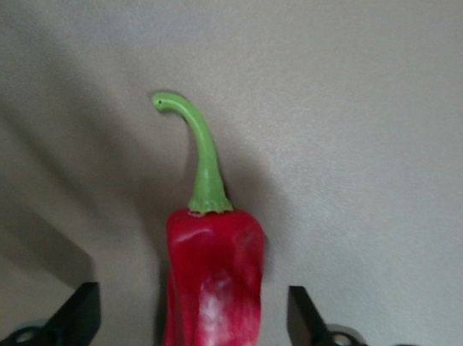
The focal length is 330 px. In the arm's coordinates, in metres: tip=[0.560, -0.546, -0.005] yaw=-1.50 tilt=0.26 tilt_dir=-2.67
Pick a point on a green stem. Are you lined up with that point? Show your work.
Green stem: pixel (201, 147)
Going straight down, the gripper lands at: (194, 305)
Error right in the image ≈ 0.005 m
Error up in the image ≈ 0.083 m
Image right, in the arm's axes = (cos(yaw), sin(yaw)) = (cos(-1.50), sin(-1.50)) = (0.071, -0.997)
Image up, in the arm's axes = (-sin(yaw), cos(yaw)) = (0.997, 0.071)
Move = error right · image right + error up · image up = 0.005 · (0.071, -0.997) + 0.083 · (0.997, 0.071) = (0.083, 0.001) m
New position = tip + move = (0.560, -0.546) + (0.083, 0.001) = (0.643, -0.545) m
Distance to move = √(0.083² + 0.001²) = 0.083 m
Lined up (within 0.02 m)? 0.083 ≥ 0.02, so no
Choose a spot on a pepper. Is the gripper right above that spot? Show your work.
Pepper: pixel (217, 300)
Going straight down, the gripper lands at: (194, 305)
Error right in the image ≈ 0.007 m
Error up in the image ≈ 0.032 m
Image right, in the arm's axes = (cos(yaw), sin(yaw)) = (cos(-1.50), sin(-1.50)) = (0.071, -0.997)
Image up, in the arm's axes = (-sin(yaw), cos(yaw)) = (0.997, 0.071)
Move = error right · image right + error up · image up = 0.007 · (0.071, -0.997) + 0.032 · (0.997, 0.071) = (0.032, -0.005) m
New position = tip + move = (0.560, -0.546) + (0.032, -0.005) = (0.592, -0.551) m
Distance to move = √(0.032² + (-0.005)²) = 0.032 m
Lined up (within 0.02 m)? 0.032 ≥ 0.02, so no
